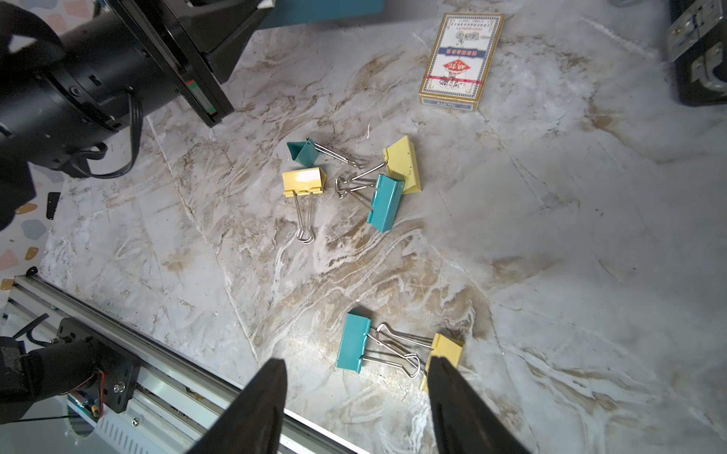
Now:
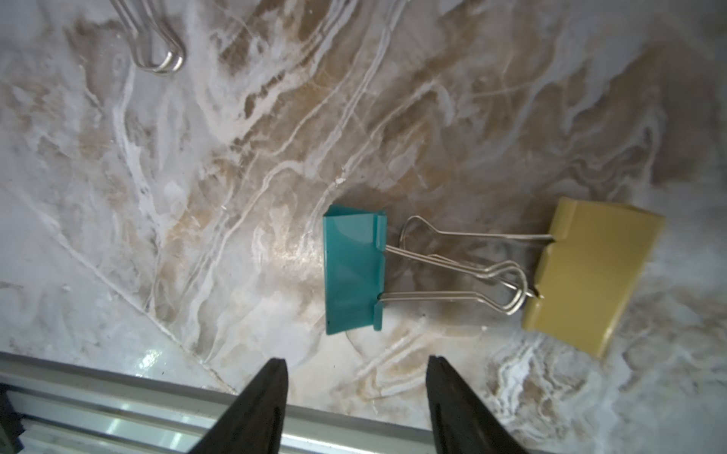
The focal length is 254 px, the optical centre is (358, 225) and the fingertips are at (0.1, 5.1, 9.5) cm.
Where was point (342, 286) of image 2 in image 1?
[346, 347]
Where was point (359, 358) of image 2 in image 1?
[346, 394]
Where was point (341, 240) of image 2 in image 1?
[351, 325]
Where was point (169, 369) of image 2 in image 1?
[244, 375]
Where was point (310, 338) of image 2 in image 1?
[325, 374]
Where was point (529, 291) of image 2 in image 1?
[422, 370]
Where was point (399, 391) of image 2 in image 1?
[361, 421]
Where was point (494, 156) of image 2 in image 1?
[416, 308]
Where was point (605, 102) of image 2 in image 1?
[454, 300]
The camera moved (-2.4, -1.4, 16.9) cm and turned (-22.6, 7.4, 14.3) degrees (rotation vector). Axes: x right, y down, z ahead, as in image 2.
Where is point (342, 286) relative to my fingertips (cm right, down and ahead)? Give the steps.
Match in image 1: (346, 347)
Lens distortion: small, but non-square pixels can throw off triangulation
Estimated depth ≈ 10.7 cm
Right of the camera ≈ -0.7 cm
Down from the camera ≈ 2.4 cm
From the fingertips = (right, down, depth) - fingertips = (-0.7, 2.4, 10.7) - (0.1, 5.1, 9.5) = (-0.8, -2.7, 1.2) cm
Is that point where the fingertips would close? no
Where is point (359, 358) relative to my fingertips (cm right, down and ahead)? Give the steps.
Match in image 1: (346, 394)
Lens distortion: small, but non-square pixels can throw off triangulation
Estimated depth ≈ 13.6 cm
Right of the camera ≈ 0.1 cm
Down from the camera ≈ 6.7 cm
From the fingertips = (right, down, depth) - fingertips = (0.1, 6.7, 13.6) - (0.1, 5.1, 9.5) = (0.0, 1.6, 4.1) cm
Is that point where the fingertips would close? no
